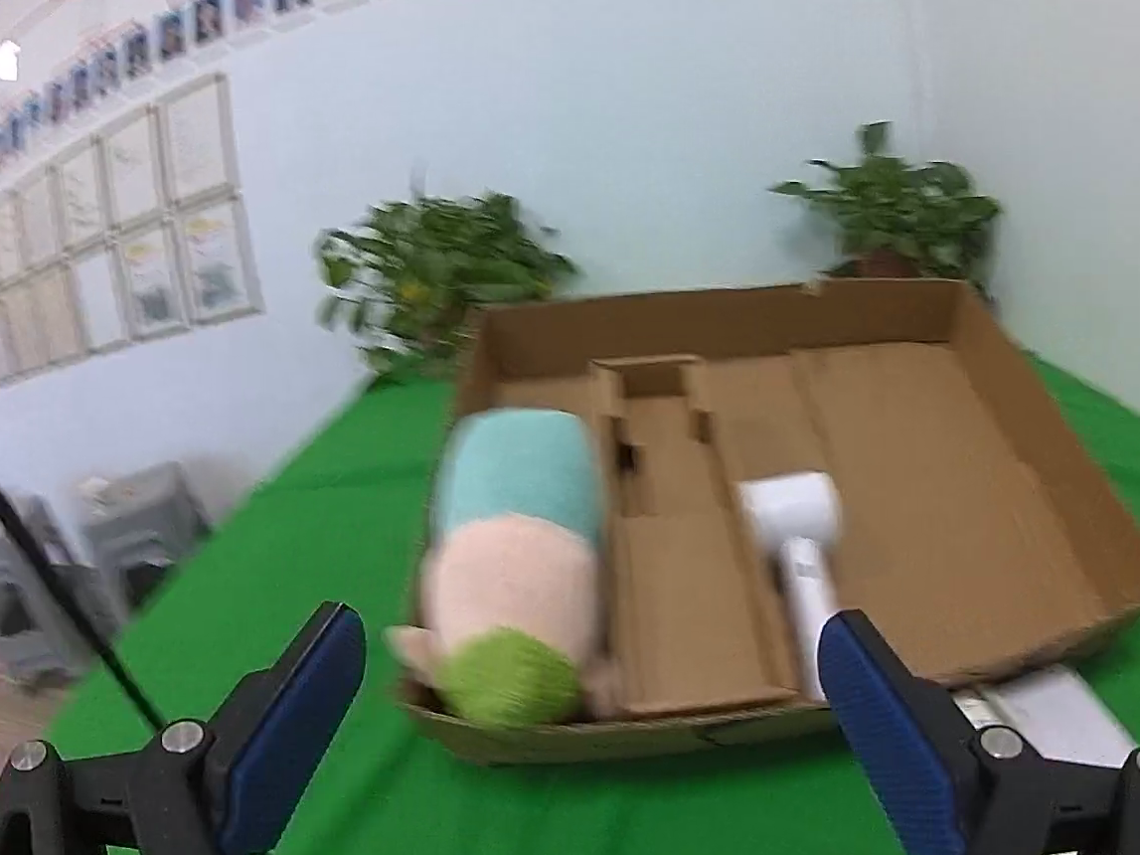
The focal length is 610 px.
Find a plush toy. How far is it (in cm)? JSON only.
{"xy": [509, 640], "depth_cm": 25.4}
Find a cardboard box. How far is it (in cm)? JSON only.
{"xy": [989, 550], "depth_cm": 35.7}
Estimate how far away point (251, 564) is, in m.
0.516
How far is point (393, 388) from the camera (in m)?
0.996
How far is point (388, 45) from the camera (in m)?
1.105
